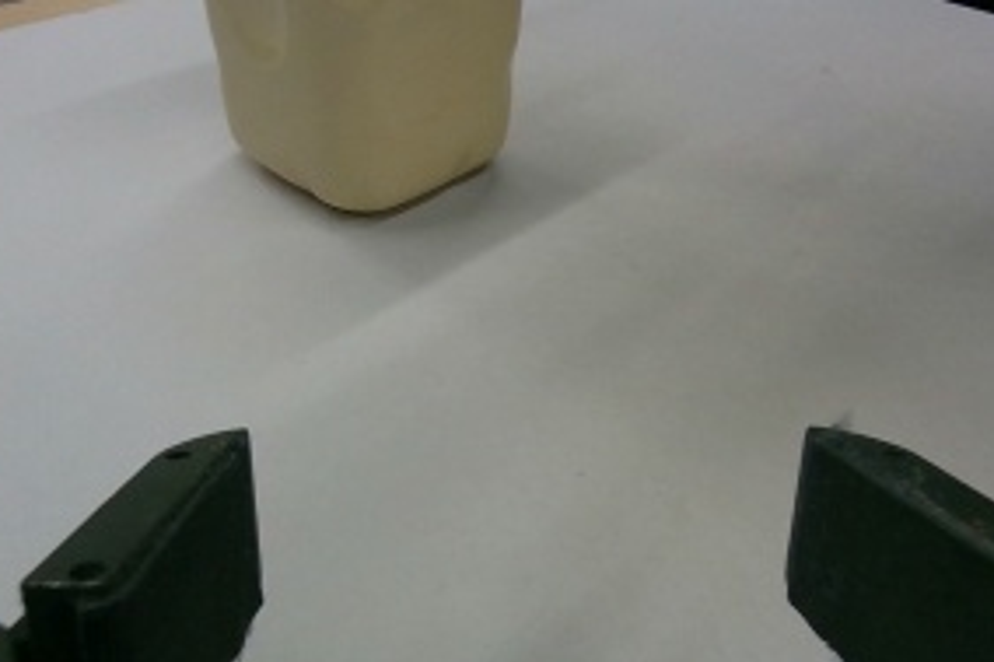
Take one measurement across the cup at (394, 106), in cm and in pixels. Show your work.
Real size ≈ 9.8 cm
Endpoints: (225, 106), (509, 106)
Size in the image = 509 - 225 = 284 px
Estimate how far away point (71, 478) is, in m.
0.181
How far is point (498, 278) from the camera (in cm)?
24.4
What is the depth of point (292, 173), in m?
0.259
